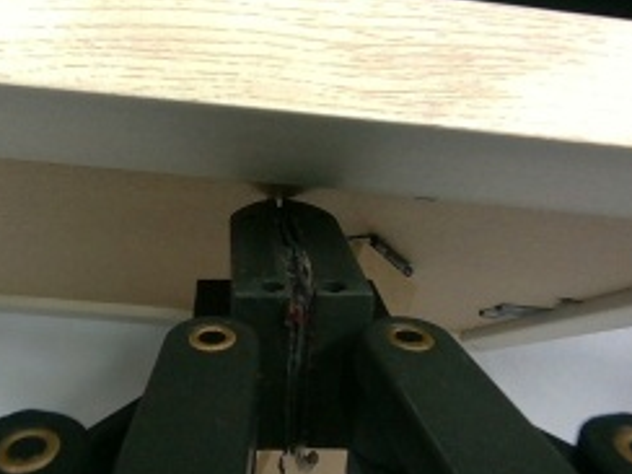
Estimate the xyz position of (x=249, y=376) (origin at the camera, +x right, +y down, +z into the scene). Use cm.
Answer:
(-0.8, 1.6, 6.5)

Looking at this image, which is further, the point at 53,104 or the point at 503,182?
the point at 503,182

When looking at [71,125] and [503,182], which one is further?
[503,182]

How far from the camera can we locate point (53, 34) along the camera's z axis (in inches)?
2.61

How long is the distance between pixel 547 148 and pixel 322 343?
46 millimetres

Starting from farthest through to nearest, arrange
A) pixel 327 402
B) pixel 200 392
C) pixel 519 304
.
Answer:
pixel 519 304 → pixel 327 402 → pixel 200 392

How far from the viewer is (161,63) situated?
0.069m

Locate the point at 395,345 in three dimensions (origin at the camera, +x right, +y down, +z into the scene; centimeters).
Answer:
(1.0, 1.4, 7.3)

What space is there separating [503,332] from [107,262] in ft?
0.546

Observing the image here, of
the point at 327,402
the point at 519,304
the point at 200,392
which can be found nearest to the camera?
the point at 200,392

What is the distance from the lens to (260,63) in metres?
0.073

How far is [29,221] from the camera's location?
155 millimetres

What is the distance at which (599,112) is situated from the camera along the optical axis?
0.098 metres

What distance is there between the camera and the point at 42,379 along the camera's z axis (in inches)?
8.51

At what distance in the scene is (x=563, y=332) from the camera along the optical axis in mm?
242

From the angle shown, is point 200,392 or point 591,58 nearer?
point 200,392

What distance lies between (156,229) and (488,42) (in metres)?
0.104

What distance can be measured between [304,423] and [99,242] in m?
0.110

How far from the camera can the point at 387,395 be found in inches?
2.65

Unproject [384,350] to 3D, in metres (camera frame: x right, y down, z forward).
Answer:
(0.008, 0.014, 0.072)

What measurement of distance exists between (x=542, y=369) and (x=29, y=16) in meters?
0.269

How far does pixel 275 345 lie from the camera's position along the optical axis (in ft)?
0.268
